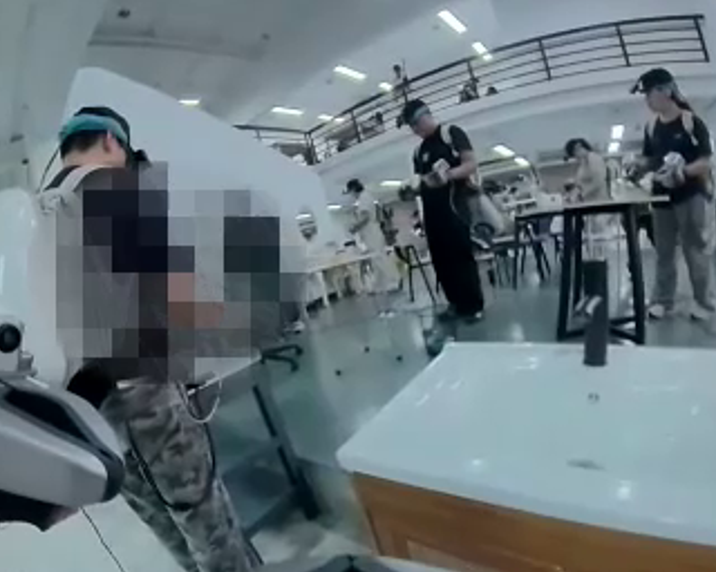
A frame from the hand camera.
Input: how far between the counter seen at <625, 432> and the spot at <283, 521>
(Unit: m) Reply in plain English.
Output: roughly 1.38m
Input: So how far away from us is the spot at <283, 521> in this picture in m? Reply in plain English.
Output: Around 1.20m.
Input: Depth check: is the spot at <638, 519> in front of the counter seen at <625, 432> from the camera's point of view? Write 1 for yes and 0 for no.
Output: 1
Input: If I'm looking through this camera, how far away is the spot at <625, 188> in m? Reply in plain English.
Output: Estimated at 1.51m.
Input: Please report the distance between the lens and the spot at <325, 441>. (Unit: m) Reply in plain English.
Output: Around 1.30m.
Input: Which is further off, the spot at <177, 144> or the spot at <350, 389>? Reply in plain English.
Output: That's the spot at <177, 144>.
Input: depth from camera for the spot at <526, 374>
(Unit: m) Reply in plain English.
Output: Its depth is about 0.54m.
